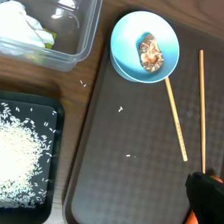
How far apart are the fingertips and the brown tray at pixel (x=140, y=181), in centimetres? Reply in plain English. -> About 29.0 centimeters straight-line.
